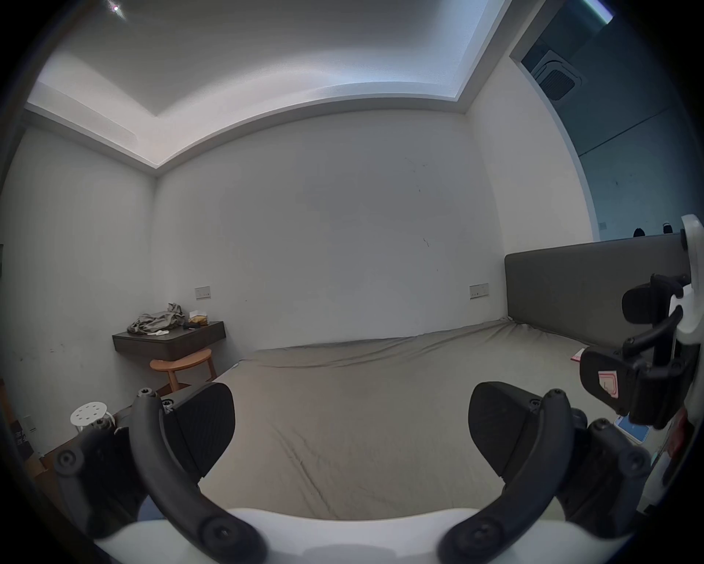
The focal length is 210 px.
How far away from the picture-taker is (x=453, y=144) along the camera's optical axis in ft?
4.444

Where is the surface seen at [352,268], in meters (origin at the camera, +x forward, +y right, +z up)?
(1.411, -0.001, 0.097)

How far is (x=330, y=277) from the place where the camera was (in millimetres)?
1418

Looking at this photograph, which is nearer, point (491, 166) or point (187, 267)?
point (491, 166)

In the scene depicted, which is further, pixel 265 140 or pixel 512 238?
pixel 265 140

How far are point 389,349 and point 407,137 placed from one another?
1585mm

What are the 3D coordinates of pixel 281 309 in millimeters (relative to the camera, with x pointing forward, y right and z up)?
(1437, -513, -190)

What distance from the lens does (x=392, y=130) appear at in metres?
1.369

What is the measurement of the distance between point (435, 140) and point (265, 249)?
1.602 metres

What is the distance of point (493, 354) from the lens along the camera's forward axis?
859mm

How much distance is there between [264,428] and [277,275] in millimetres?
1057

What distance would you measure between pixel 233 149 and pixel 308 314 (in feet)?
5.254

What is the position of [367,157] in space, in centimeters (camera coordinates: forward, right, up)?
(138.4, 11.2, 94.0)

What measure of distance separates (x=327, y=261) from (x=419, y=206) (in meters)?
0.766

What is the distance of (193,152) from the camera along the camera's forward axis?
1342mm

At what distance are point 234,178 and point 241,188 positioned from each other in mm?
141

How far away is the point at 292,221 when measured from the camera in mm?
1415

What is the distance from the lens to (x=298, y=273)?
1.425 m

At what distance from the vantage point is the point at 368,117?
4.502ft

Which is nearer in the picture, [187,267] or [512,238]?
[512,238]

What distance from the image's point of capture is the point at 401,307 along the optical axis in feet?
4.615
